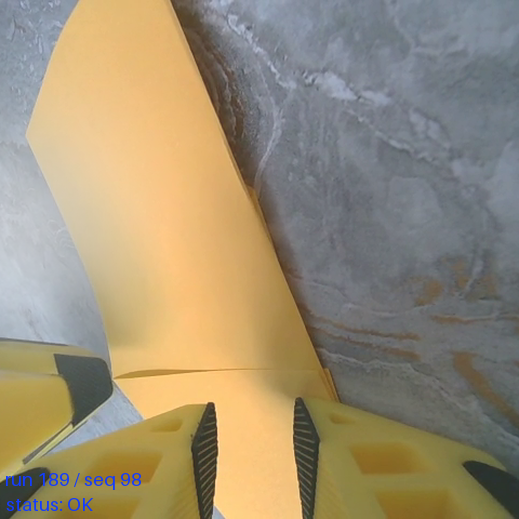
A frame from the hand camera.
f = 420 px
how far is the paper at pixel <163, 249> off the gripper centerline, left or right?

2.6 cm to the left

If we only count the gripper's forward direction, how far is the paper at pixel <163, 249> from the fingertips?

4.1 cm

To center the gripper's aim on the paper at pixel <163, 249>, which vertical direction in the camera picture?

up

